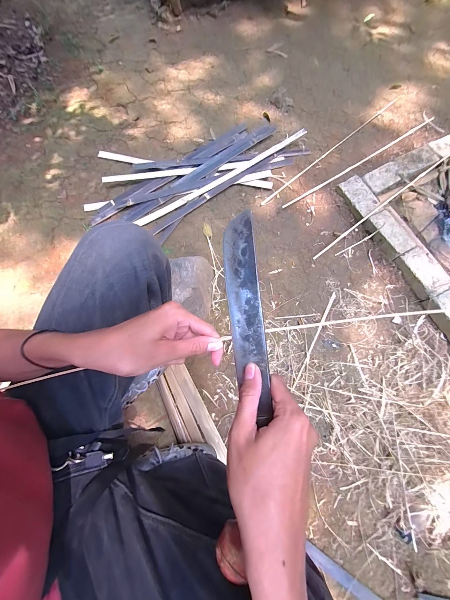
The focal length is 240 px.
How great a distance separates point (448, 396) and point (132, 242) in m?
1.179

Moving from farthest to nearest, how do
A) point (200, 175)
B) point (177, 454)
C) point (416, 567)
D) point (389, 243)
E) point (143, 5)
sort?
point (143, 5), point (200, 175), point (389, 243), point (416, 567), point (177, 454)

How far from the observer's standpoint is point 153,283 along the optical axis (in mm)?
304

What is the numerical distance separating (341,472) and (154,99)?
199.7 cm

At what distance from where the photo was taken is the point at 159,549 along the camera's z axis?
0.284m

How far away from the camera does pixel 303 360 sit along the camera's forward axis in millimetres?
918

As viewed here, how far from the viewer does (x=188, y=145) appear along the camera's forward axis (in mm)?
1254

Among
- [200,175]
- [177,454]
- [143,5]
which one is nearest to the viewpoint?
[177,454]

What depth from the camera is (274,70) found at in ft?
4.838

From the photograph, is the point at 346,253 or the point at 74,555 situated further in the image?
the point at 346,253

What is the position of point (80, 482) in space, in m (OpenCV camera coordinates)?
(-0.206, 0.259, 0.338)

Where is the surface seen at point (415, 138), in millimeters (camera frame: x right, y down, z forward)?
(1034, -881, 1290)

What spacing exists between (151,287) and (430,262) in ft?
3.896

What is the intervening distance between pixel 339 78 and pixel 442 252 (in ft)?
4.019

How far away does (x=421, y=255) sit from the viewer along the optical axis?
0.996m

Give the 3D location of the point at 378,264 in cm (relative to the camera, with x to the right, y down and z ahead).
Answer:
(68.6, -15.7, 105.6)

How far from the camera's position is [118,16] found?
1.659 m

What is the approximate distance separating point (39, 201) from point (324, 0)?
2.368 meters

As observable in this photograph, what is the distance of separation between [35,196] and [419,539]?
6.571 ft

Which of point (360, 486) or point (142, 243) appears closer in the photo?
point (142, 243)

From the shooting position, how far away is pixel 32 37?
5.441ft

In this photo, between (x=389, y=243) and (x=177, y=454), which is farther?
(x=389, y=243)

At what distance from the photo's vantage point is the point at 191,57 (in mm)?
1475
